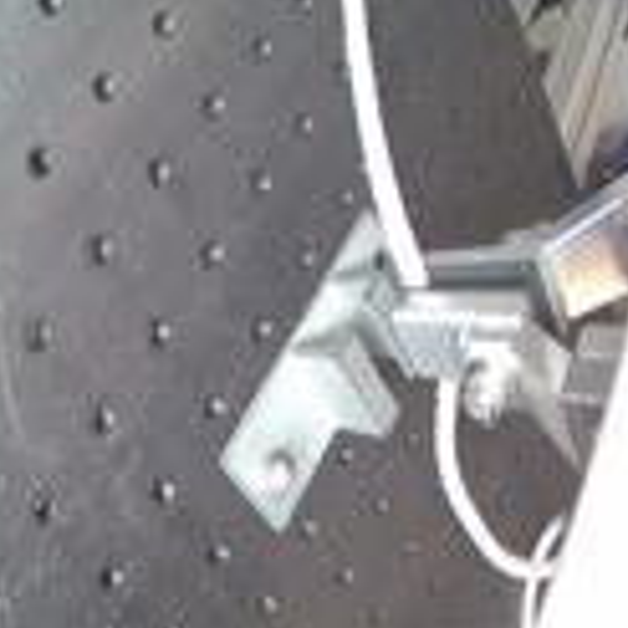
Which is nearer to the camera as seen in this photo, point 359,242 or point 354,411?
point 354,411

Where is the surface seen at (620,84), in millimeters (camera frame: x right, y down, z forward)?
(586, -329, 902)

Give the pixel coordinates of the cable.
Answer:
(375,140)

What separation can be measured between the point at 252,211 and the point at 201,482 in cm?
6.4

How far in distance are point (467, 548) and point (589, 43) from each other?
0.311 m

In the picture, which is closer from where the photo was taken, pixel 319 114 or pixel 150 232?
pixel 150 232

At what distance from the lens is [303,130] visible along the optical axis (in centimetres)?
18.5

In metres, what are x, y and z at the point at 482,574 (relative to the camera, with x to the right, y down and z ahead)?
(0.083, 0.096, 0.247)

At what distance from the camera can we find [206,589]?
0.158 m

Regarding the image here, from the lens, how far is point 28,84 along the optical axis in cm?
12.6

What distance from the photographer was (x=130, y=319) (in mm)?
144

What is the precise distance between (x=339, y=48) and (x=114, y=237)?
0.099 m

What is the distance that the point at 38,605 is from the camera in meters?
0.126

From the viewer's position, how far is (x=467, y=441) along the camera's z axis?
23.6 cm

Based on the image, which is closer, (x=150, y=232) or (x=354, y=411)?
(x=150, y=232)

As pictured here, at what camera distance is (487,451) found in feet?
0.809

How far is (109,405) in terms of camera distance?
0.461 feet
